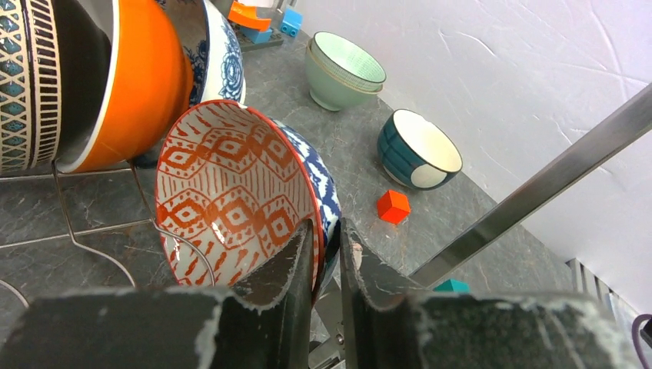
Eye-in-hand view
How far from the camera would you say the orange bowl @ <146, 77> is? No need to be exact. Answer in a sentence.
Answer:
Relative to the camera, the orange bowl @ <146, 77> sits at a depth of 6 inches.
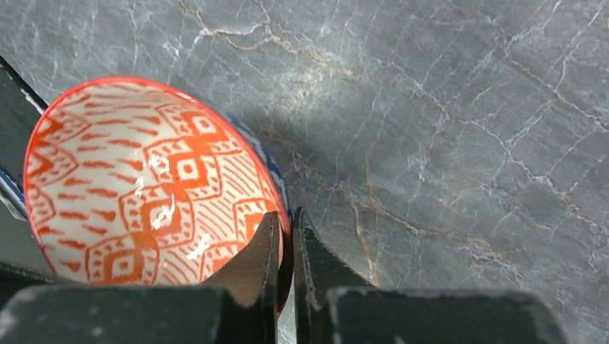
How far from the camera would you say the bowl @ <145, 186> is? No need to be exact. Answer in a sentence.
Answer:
Relative to the camera, the bowl @ <145, 186> sits at a depth of 7 inches.
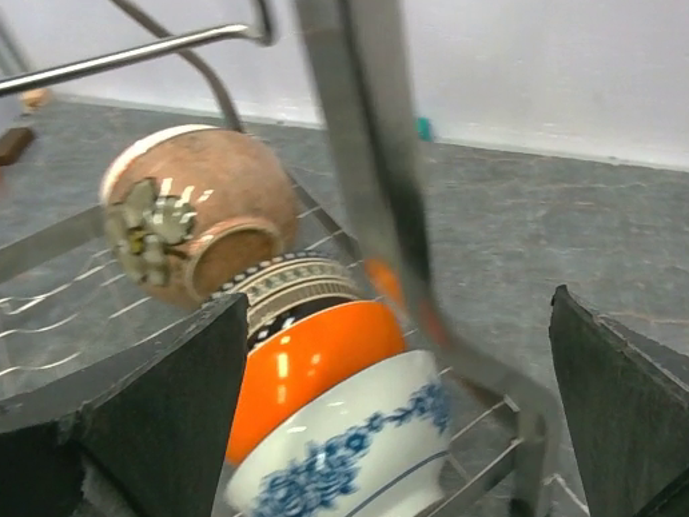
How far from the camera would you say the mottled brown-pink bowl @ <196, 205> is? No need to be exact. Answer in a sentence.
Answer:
Relative to the camera, the mottled brown-pink bowl @ <196, 205> sits at a depth of 14 inches.
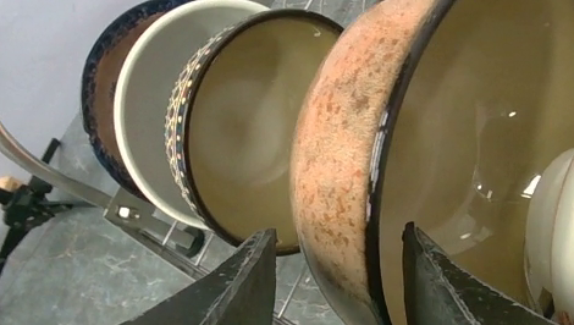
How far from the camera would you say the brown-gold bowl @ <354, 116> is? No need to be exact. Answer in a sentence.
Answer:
Relative to the camera, the brown-gold bowl @ <354, 116> sits at a depth of 5 inches.
